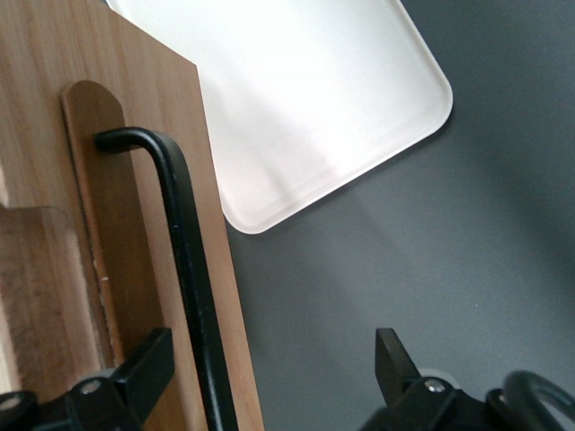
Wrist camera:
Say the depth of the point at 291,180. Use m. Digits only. 0.390
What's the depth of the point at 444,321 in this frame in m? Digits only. 0.368
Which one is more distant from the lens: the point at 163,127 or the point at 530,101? point at 530,101
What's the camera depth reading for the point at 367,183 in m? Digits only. 0.372
